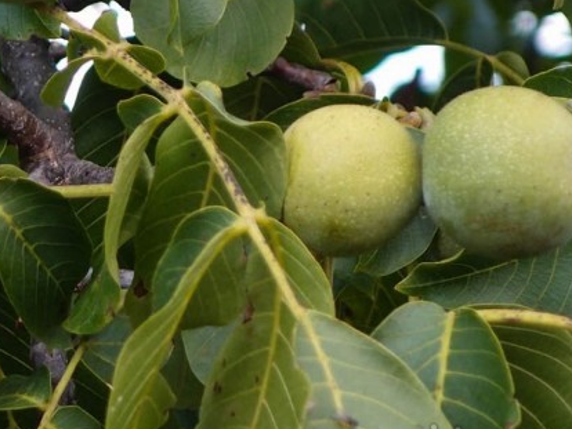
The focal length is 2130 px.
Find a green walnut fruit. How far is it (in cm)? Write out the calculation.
Pixel: (507, 173)
Opposite edges: (449, 102), (564, 240)
Span in pixels = sqrt((564 - 449)**2 + (240 - 102)**2) = 180 px
Real span ~ 5.3 cm
Depth = focal length * real span / span in pixels = 2130 * 5.3 / 180 = 62.7 cm
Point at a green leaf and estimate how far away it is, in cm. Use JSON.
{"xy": [148, 359], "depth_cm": 56.7}
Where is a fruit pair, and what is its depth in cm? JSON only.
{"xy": [456, 175], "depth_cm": 62.2}
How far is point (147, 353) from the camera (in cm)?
56.6
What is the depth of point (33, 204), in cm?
66.4
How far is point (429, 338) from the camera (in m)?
0.599
